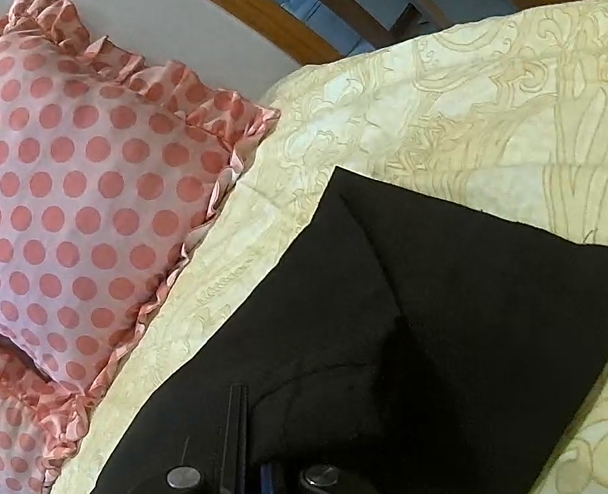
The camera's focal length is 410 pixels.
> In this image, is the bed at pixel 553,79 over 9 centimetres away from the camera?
Yes.
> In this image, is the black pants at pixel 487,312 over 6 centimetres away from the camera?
Yes.
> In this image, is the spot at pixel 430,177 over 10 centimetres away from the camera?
Yes.
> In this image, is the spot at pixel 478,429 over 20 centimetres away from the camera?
No.
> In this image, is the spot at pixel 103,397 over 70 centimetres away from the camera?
No.
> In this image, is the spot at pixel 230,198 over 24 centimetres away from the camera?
Yes.
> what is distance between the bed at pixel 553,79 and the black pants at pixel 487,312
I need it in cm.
11 centimetres.
